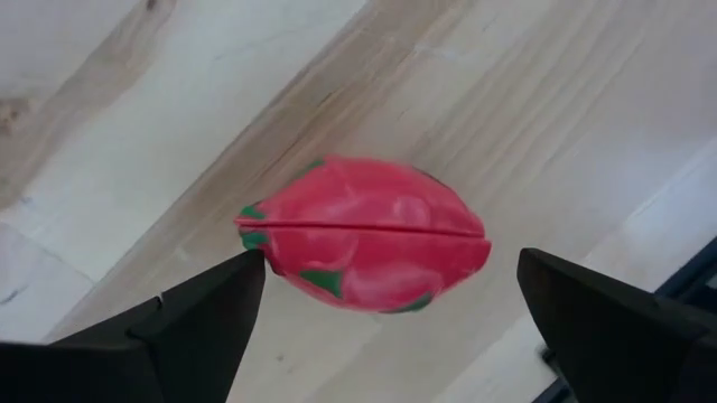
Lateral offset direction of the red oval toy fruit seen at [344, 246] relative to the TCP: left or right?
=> left
